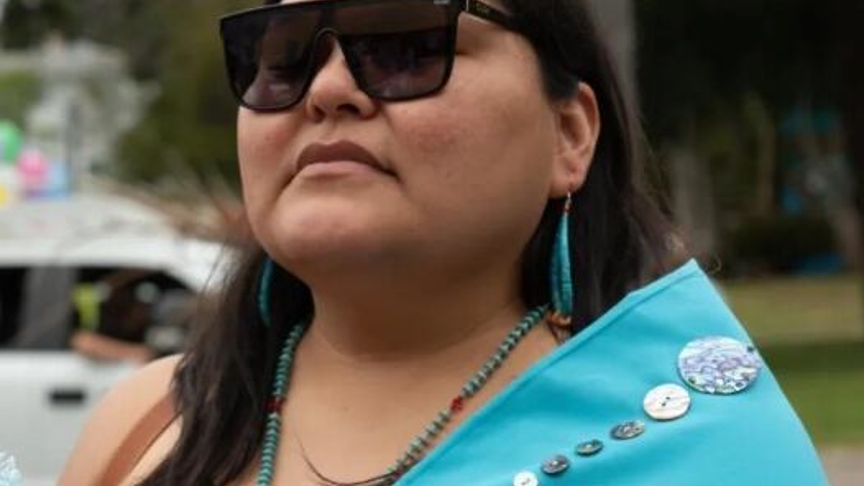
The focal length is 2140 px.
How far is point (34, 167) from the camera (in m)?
12.855
